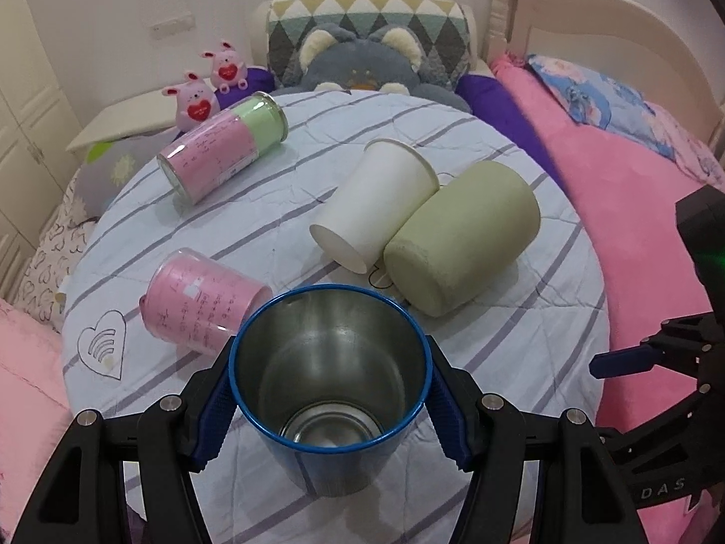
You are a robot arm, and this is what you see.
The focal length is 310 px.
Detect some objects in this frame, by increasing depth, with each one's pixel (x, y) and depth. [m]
pink cup: [195, 302], 0.166 m
green cup: [454, 245], 0.169 m
white paper cup: [391, 180], 0.206 m
pink pig figurine: [196, 102], 0.589 m
pink pig figurine: [229, 70], 0.731 m
gray plush toy: [331, 56], 0.740 m

